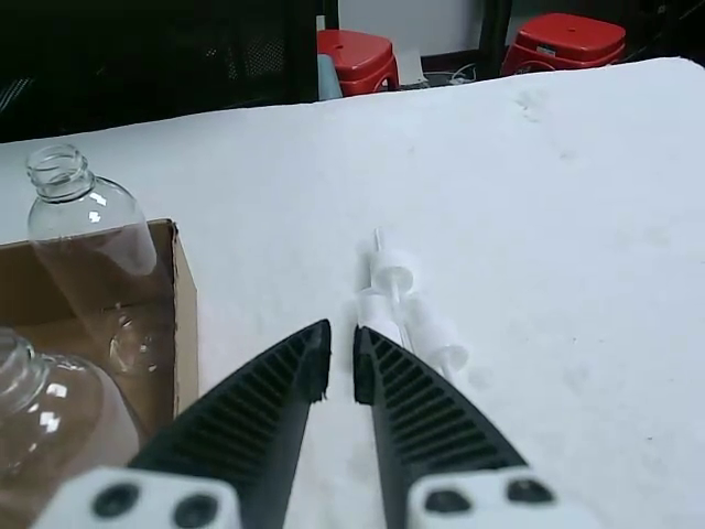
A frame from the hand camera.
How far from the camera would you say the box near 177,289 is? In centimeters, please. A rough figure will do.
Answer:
23 centimeters
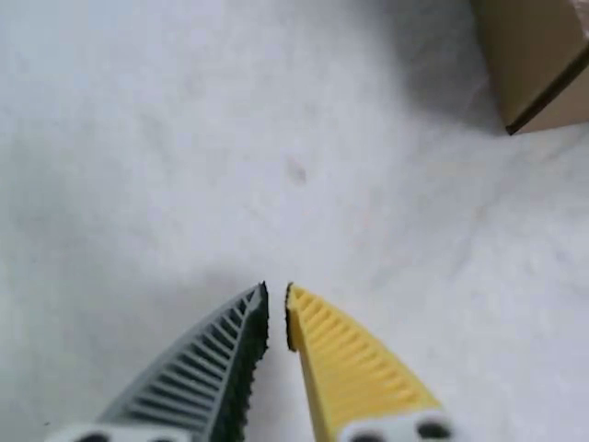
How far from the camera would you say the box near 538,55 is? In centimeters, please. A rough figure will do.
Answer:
13 centimeters
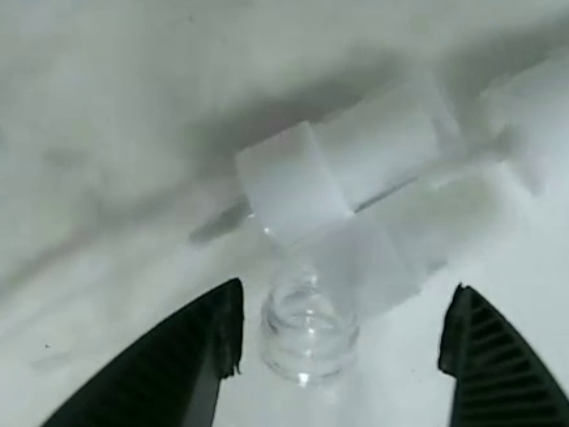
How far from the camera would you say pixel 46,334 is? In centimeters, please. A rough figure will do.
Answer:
17 centimeters
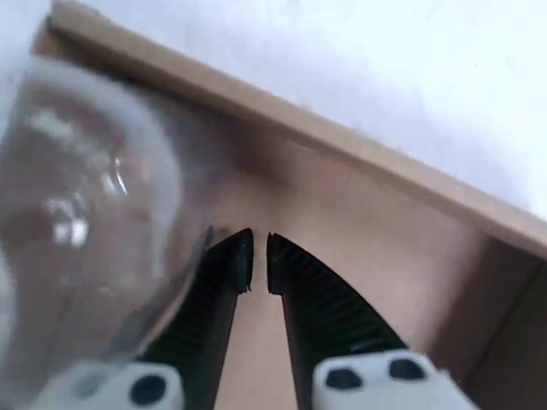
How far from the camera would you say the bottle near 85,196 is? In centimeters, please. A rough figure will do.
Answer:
14 centimeters
